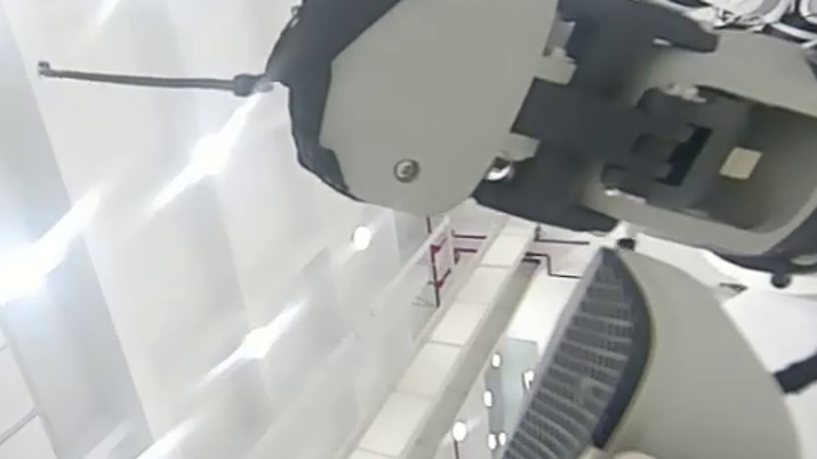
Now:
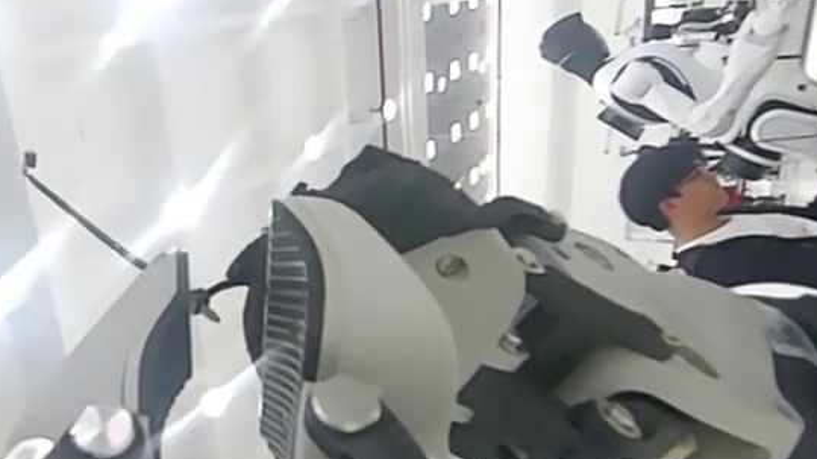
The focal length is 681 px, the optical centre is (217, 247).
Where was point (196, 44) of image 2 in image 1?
out of view
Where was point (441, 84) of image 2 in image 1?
out of view
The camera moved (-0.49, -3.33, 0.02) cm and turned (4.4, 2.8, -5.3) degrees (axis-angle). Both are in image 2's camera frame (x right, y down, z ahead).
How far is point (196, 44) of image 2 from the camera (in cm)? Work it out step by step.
In image 1: out of view, so can't triangulate
Depth ≈ 509.3 cm
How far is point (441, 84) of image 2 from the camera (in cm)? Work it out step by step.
In image 1: out of view, so can't triangulate
Depth ≈ 689.8 cm
